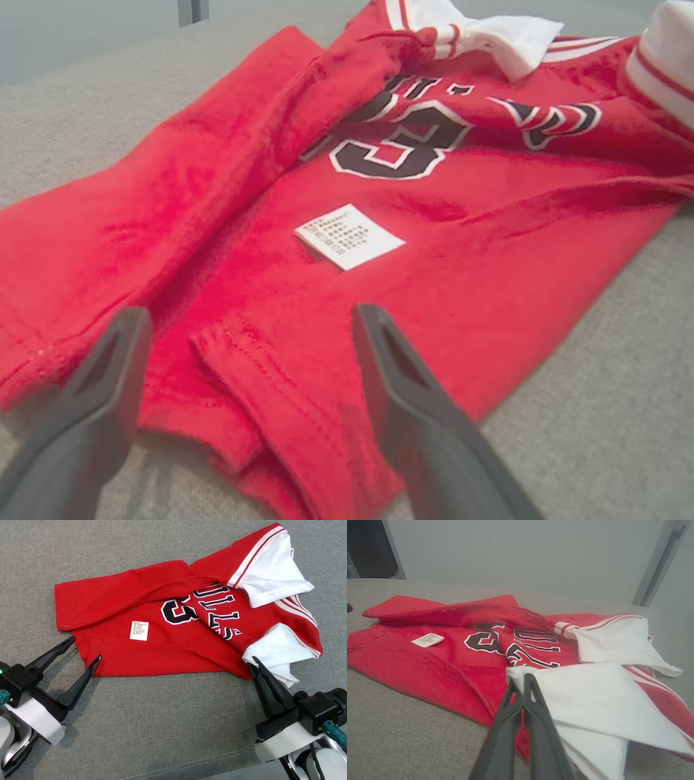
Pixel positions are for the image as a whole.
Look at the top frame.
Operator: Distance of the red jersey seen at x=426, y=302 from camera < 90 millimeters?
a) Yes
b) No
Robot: b
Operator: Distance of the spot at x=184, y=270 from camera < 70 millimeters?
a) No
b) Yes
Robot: a
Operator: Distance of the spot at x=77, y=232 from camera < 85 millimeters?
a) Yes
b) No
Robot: b
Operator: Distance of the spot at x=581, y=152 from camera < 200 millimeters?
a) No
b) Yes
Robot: a
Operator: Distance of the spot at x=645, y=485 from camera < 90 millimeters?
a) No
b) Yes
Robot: a
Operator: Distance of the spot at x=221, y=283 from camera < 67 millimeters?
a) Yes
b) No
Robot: b
